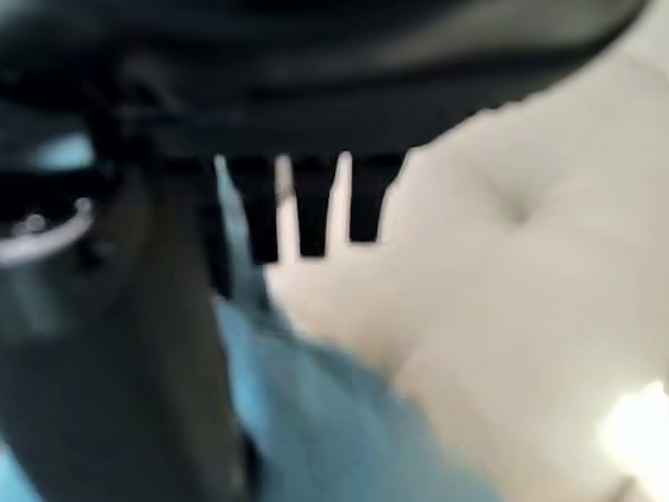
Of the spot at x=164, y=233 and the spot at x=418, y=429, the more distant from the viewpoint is the spot at x=418, y=429.
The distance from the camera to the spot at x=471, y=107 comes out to 6 cm.
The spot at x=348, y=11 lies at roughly 5 cm from the camera.
